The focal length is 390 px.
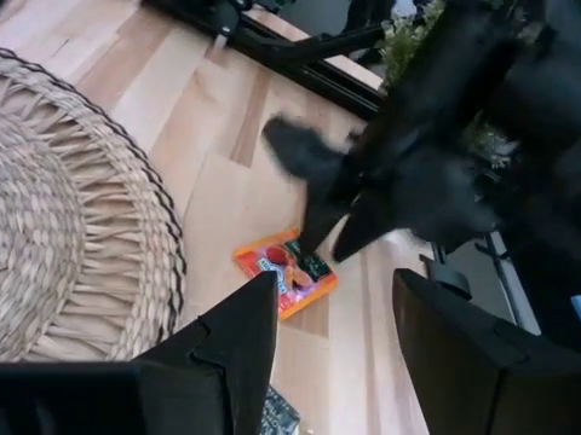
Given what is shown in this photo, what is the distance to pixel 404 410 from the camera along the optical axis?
11.61 inches

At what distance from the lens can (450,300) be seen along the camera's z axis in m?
0.082

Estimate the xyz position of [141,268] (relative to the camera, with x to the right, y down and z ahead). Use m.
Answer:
(-0.098, 0.034, 0.260)

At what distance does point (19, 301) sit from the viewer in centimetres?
21.5

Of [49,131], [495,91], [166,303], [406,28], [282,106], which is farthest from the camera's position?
[282,106]

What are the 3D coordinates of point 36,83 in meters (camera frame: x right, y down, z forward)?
(-0.200, -0.106, 0.314)

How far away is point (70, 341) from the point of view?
0.704ft

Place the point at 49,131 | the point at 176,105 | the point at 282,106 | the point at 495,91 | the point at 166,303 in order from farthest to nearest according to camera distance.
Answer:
1. the point at 282,106
2. the point at 176,105
3. the point at 49,131
4. the point at 166,303
5. the point at 495,91

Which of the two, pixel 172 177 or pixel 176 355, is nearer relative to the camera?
pixel 176 355

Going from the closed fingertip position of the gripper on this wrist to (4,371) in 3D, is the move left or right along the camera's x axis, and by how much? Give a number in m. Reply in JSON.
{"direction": "left", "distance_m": 0.039}

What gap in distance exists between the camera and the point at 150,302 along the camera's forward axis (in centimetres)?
24.8

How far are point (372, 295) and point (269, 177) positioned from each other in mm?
151

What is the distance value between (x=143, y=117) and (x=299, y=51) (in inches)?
10.12

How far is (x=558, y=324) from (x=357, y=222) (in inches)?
84.48

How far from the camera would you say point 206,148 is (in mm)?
372

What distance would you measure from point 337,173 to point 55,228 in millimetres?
180

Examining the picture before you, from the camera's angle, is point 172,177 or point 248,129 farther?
point 248,129

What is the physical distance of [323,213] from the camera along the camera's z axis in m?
0.287

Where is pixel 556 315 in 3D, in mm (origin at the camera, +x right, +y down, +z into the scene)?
(1364, 506, 1947)

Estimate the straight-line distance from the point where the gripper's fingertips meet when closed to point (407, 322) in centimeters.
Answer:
2.2

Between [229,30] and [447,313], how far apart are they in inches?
19.79

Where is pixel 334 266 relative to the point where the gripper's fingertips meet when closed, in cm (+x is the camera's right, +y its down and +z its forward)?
(2.7, 2.5, 24.7)

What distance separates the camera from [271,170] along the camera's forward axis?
39.9 cm

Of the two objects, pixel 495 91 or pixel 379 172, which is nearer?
pixel 495 91

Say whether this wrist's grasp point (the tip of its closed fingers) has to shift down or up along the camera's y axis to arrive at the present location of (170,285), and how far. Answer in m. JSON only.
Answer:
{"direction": "down", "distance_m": 0.025}

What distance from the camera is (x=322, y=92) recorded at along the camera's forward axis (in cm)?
55.4

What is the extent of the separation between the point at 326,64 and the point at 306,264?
1.160 ft
